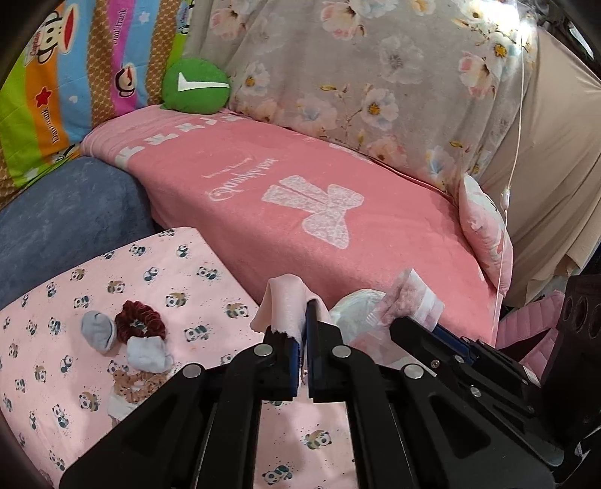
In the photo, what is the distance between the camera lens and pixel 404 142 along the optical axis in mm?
824

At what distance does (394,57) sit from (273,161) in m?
0.63

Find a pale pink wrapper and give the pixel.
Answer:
[283,306]

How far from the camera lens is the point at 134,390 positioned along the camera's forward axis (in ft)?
0.57

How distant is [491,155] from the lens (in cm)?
67.1

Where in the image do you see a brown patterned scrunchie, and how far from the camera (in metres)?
[133, 384], 0.180 metres

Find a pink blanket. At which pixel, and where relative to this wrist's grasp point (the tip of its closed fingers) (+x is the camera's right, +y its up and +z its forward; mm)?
[319,196], offset (36, 163, 448)

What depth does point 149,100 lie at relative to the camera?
0.71m

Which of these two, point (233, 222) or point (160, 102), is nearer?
point (233, 222)

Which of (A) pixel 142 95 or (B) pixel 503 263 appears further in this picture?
(A) pixel 142 95

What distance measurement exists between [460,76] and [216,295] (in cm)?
106.3

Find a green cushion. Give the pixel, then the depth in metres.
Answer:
(195, 87), 0.788 metres

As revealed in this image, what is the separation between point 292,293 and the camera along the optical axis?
0.12 m

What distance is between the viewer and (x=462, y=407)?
4.5 centimetres

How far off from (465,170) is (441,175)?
11.9 cm

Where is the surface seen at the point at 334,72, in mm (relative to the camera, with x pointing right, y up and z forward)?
(114, 694, 728)

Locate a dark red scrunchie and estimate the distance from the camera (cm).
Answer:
(141,324), 25.0 cm

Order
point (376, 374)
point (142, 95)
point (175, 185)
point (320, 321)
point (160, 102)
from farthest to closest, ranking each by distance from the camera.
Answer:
point (160, 102), point (142, 95), point (175, 185), point (320, 321), point (376, 374)

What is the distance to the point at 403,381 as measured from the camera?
0.204 ft

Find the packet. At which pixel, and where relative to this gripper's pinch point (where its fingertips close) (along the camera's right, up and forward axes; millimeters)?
(411, 297), offset (68, 2, 4)

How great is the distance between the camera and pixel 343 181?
2.236 feet

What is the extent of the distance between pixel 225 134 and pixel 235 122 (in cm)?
18.5

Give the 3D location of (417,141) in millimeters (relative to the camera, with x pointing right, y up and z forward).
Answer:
(455, 430, 798)
